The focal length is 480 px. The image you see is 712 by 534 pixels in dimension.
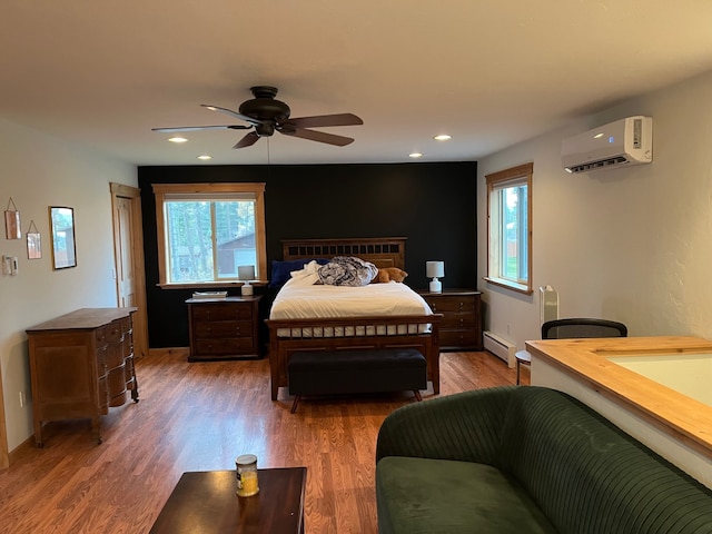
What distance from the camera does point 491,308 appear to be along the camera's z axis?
5.84 m

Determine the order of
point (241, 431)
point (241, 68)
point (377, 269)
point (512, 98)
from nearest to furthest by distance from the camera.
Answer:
point (241, 68) → point (512, 98) → point (241, 431) → point (377, 269)

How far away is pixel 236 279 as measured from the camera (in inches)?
246

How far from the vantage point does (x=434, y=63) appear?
7.82 feet

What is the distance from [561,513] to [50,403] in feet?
11.2

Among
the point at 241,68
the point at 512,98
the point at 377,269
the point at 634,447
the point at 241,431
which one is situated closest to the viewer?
the point at 634,447

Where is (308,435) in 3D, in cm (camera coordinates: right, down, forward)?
(-35, 125, 357)

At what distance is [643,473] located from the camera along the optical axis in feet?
4.89

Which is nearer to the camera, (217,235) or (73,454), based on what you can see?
(73,454)

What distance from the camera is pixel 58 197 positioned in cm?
403

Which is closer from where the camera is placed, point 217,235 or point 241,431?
point 241,431

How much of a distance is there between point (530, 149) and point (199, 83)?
3.29 m

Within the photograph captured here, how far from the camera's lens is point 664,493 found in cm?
138

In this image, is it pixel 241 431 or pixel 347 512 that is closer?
pixel 347 512

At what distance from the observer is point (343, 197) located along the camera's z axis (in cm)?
622

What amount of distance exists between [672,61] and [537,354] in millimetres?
1629

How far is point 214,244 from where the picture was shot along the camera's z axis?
622 cm

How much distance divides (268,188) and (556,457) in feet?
16.5

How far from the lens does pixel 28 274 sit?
3.52m

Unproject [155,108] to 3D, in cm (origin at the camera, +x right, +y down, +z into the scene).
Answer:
(-131, -103, 314)

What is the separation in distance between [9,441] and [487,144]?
4.70 metres

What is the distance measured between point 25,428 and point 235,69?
2.97m

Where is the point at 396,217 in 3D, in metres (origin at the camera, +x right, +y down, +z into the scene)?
(0.53, -0.65, 6.29)
